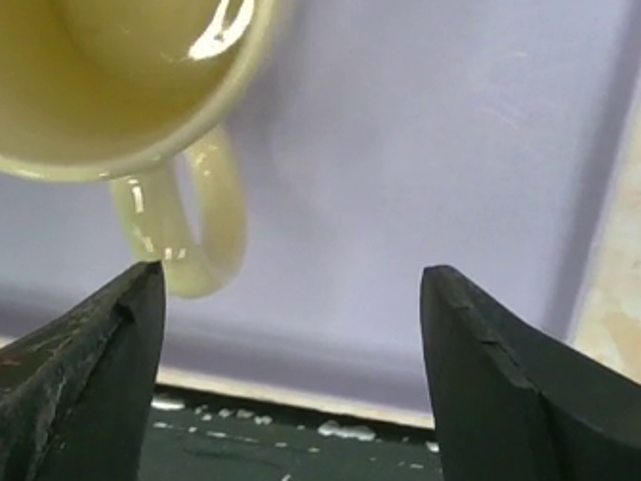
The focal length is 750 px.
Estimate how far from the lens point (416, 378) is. around 25 cm
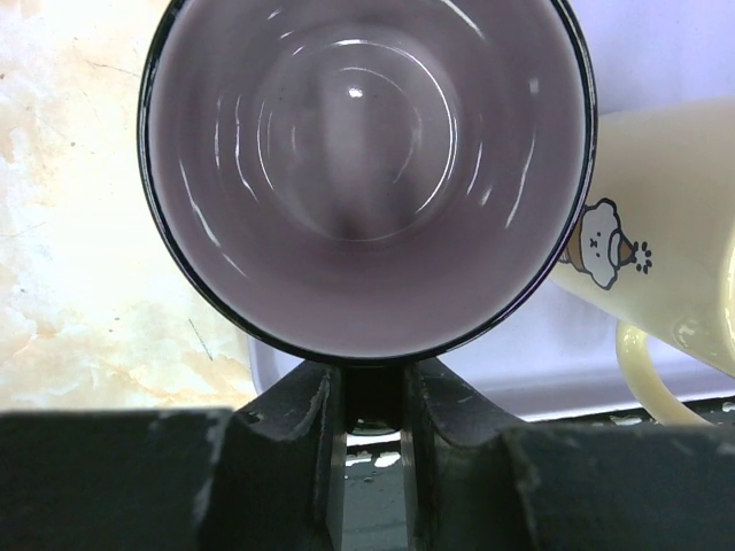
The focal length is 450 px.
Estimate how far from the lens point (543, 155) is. around 11 cm
